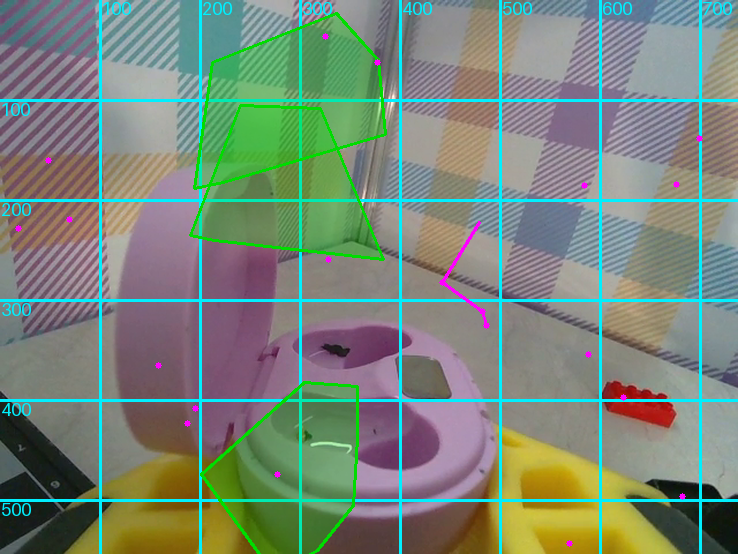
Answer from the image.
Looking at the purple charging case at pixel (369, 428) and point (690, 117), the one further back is point (690, 117).
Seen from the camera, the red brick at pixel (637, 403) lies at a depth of 18.8 inches.
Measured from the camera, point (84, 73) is 16.4 inches away.
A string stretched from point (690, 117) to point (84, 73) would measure 29.2 inches.
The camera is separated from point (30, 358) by 15.8 inches.
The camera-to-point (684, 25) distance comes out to 23.8 inches.
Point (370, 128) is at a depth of 33.6 inches.
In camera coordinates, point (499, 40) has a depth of 28.6 inches.
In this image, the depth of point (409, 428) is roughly 2.7 inches.
